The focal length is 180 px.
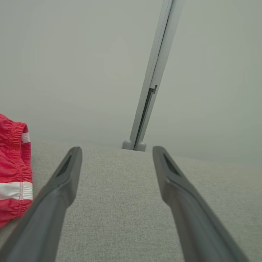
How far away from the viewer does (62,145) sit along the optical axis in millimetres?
431

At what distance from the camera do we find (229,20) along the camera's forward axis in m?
0.67

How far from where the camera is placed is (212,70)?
744mm

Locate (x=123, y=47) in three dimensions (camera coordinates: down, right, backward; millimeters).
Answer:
(-308, -27, -667)

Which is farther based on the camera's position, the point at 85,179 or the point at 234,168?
the point at 234,168

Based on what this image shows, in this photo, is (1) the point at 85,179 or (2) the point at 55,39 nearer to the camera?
(1) the point at 85,179

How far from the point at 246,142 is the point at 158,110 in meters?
0.50

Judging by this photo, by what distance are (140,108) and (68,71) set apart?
0.32m

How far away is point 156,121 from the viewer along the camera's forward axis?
814 mm

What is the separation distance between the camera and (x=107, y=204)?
0.918ft

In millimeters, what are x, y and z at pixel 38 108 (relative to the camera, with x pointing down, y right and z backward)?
(-92, -379, -711)

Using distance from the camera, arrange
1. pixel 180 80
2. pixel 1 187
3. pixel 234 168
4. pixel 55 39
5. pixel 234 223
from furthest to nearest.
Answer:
pixel 180 80 → pixel 55 39 → pixel 234 168 → pixel 234 223 → pixel 1 187

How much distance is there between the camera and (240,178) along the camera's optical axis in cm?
46.9

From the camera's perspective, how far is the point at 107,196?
0.30m

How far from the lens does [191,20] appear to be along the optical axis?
0.66 meters

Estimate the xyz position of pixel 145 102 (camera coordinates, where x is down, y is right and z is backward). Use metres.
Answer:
(-0.123, 0.062, -0.773)

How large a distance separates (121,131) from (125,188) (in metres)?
0.50

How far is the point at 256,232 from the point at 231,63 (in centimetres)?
65.6

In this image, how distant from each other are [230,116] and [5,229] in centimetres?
90.3

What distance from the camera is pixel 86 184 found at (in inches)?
12.32

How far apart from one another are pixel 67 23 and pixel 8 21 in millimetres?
195

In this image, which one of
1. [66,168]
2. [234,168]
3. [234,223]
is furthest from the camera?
[234,168]
